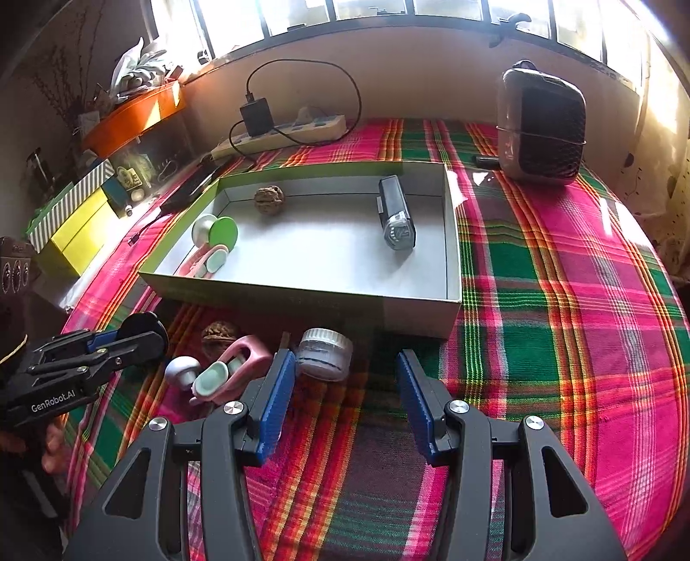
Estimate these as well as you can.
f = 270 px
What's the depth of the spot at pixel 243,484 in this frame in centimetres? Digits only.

5.0

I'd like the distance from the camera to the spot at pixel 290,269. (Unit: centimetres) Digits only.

19.6

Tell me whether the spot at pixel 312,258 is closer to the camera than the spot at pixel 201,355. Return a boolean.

false

